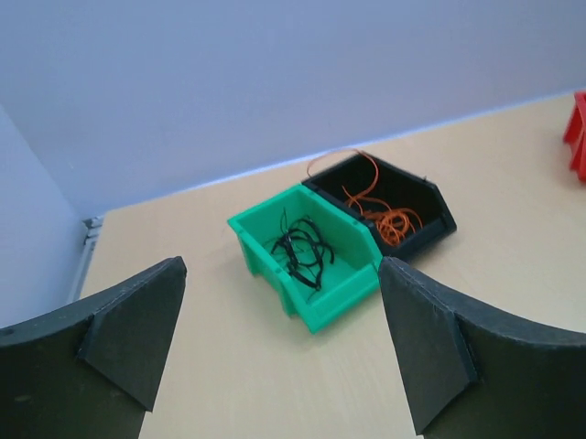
Q1. Quick one: the surface at (312,47) or the surface at (363,272), which is farther out from the camera?
A1. surface at (312,47)

Q2. For this image, determine the depth of the surface at (373,338). (in cm)
A2. 39.3

Q3. Check: the surface at (127,36) nearer than 100 cm to camera?
A3. Yes.

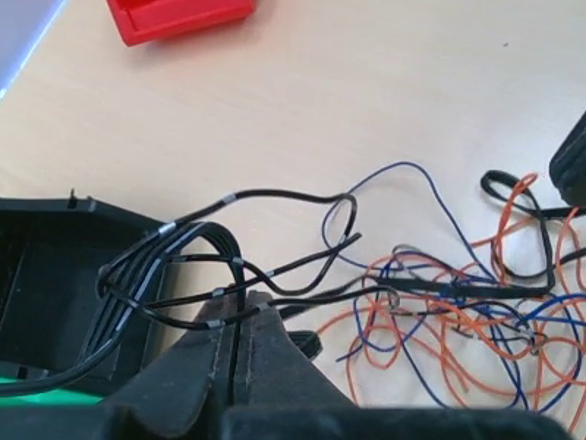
Q4. Quick one: the surface at (506,90) or the surface at (161,34), which is farther out from the camera?
A4. surface at (161,34)

Q5. For this image, determine the depth of the surface at (443,341). (in cm)
A5. 34.3

Q6. Check: the surface at (503,25) nearer than 17 cm to camera?
A6. No.

